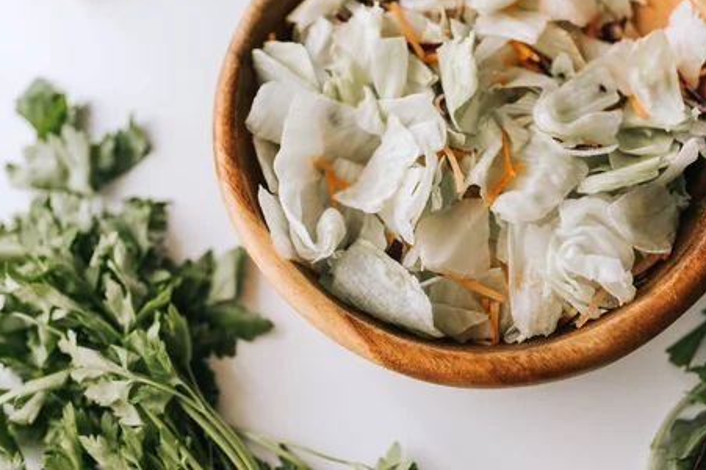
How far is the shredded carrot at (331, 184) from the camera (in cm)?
64.8
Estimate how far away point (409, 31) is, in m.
0.66
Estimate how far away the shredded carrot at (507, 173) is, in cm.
64.0
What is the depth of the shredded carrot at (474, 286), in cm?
62.9
